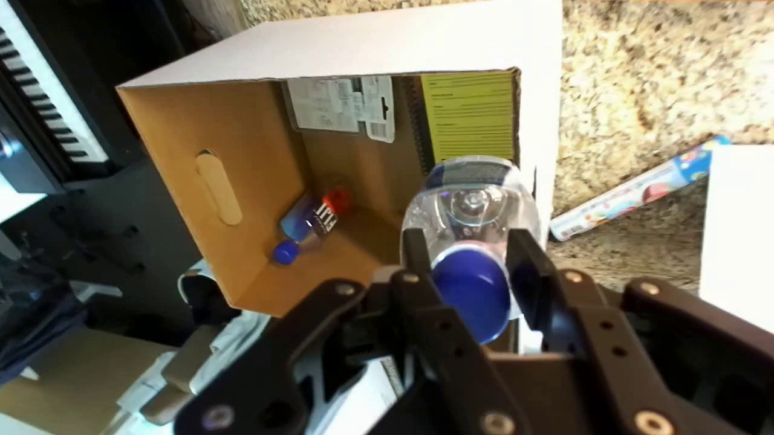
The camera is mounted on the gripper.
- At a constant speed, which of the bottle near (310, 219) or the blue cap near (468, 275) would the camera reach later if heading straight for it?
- the bottle
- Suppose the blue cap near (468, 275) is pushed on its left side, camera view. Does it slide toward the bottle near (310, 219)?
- no
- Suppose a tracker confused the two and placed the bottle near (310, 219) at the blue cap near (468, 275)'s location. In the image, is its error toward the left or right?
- right
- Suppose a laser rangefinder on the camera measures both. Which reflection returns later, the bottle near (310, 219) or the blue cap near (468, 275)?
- the bottle
